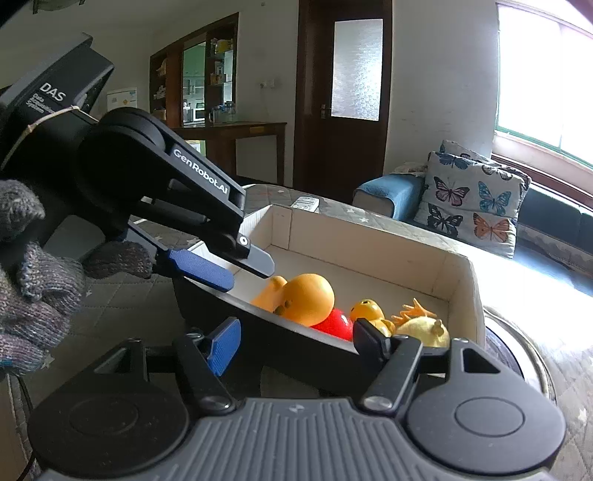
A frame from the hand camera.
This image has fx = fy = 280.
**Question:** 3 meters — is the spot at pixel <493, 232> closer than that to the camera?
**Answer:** Yes

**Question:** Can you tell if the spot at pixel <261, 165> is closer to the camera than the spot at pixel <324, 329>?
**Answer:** No

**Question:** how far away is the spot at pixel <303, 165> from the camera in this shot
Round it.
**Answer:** Approx. 2.4 meters

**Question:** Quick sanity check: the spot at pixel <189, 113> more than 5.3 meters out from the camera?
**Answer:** No

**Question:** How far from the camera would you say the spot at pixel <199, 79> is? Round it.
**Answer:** Approx. 3.2 meters

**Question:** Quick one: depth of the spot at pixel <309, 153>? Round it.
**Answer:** Approx. 2.4 meters

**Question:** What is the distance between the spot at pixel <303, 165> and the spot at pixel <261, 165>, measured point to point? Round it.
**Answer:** Approx. 0.5 meters

